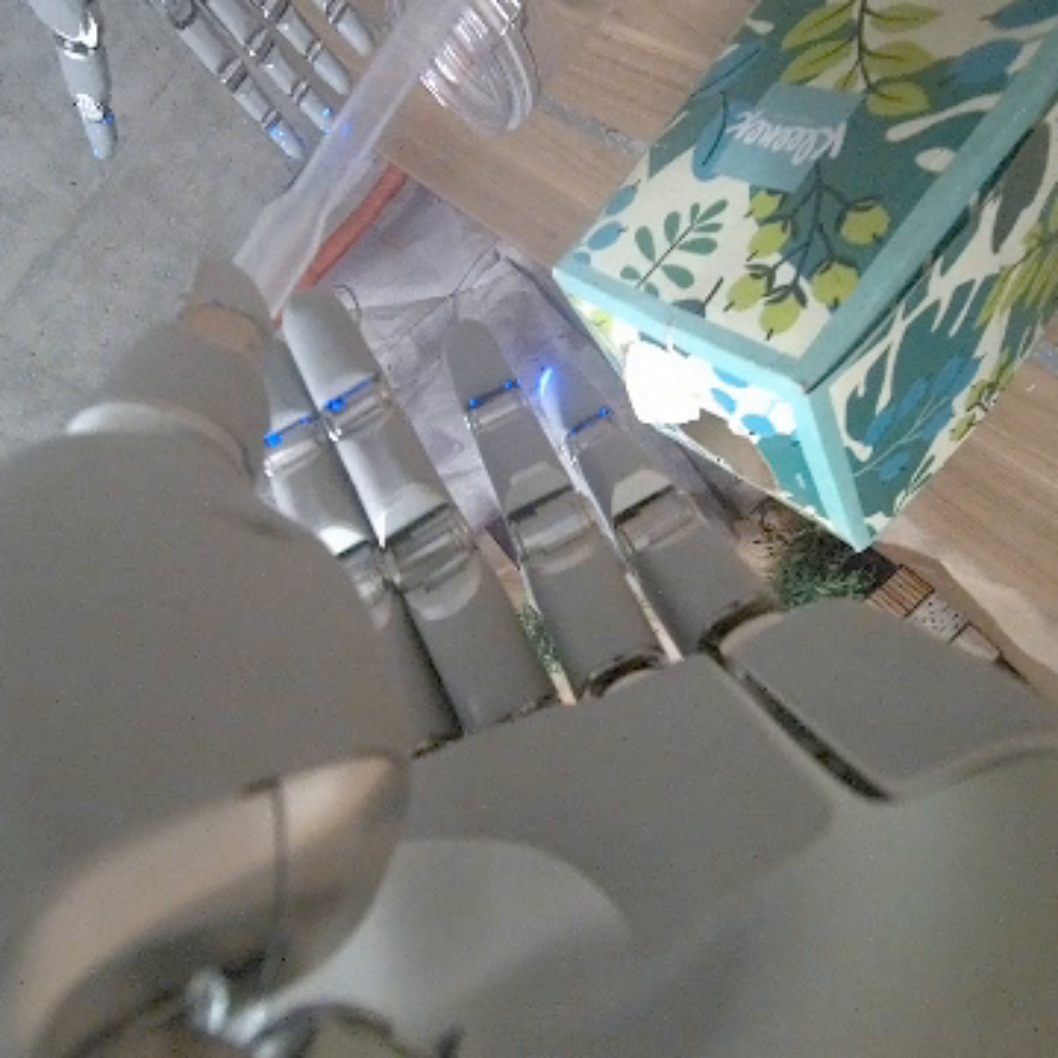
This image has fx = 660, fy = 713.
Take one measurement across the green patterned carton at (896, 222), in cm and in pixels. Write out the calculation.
True span ≈ 14.3 cm
Edge pixels: (706, 76), (1039, 332)
Apparent span = √((1039 − 706)² + (332 − 76)²) = 420 px
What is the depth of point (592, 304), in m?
0.237
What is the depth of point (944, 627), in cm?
49.6
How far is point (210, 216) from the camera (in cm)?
91.3
